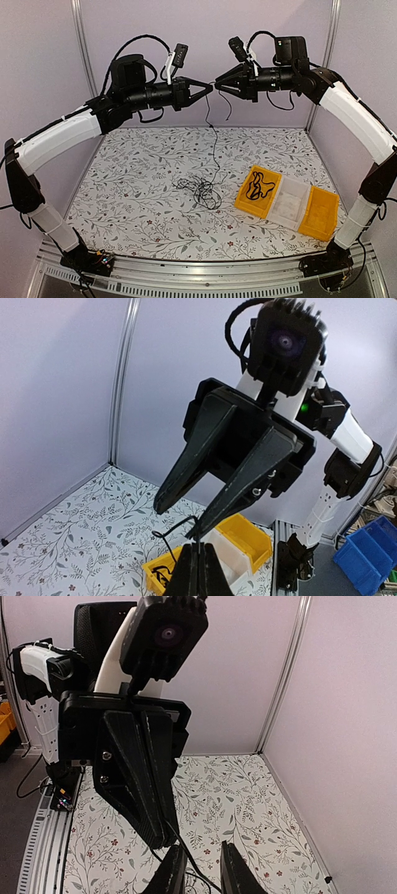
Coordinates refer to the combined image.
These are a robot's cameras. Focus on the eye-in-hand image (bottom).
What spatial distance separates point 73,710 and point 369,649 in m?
0.61

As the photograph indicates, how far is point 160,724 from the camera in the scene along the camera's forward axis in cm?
13.0

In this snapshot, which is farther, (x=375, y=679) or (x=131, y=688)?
(x=375, y=679)

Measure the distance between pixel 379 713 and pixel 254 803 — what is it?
0.47 meters

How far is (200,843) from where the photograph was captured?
0.54 m

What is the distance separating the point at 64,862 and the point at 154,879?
1.776 feet

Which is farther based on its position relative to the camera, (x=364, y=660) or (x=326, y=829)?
(x=326, y=829)

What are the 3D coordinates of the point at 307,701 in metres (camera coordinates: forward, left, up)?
(0.638, -0.362, 0.140)

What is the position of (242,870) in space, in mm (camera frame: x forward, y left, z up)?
(68, -16, -47)

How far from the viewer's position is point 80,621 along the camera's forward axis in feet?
0.50

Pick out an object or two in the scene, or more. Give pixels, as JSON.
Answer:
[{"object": "cable", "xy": [188, 853]}]

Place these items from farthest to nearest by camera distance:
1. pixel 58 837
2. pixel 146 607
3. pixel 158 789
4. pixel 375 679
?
pixel 58 837 → pixel 375 679 → pixel 158 789 → pixel 146 607

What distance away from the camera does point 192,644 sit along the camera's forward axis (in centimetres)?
10.8

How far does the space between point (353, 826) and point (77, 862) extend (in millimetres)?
728

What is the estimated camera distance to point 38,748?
703mm

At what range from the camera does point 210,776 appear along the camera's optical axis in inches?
29.61

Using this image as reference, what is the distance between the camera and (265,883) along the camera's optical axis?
0.45m

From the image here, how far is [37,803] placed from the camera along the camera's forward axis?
1.691 feet
